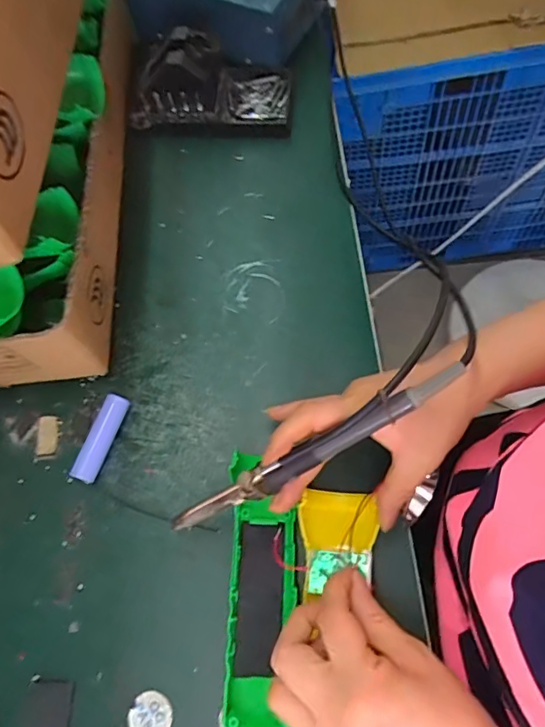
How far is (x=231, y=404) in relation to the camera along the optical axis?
1.291 feet

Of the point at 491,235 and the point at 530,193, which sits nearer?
the point at 530,193

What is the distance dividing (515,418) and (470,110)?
26.15 inches

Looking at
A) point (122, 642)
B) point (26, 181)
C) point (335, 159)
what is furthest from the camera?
point (335, 159)

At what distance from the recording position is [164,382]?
0.40 meters

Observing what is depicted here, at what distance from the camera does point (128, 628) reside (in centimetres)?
34.1

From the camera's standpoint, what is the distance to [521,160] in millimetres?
952

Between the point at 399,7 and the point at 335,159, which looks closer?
the point at 335,159

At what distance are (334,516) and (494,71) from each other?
74.9cm

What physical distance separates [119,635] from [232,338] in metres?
0.23

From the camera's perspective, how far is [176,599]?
34.3 cm

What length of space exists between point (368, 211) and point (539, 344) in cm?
78.6

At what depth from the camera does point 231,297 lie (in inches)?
16.82

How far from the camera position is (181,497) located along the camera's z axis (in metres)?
0.37

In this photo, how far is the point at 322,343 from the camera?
41.0 centimetres

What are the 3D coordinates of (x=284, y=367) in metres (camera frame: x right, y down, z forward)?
(0.009, 0.003, 0.401)

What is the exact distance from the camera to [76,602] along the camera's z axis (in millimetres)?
348

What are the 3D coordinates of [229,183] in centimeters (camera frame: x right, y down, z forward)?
(-4.0, -16.7, 47.2)

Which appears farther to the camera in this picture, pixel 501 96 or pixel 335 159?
pixel 501 96

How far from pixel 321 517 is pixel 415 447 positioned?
0.09 m

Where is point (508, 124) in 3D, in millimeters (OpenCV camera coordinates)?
(401, -406, 864)

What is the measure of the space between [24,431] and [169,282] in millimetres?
167

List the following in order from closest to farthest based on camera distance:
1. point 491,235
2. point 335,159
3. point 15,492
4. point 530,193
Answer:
1. point 15,492
2. point 335,159
3. point 530,193
4. point 491,235
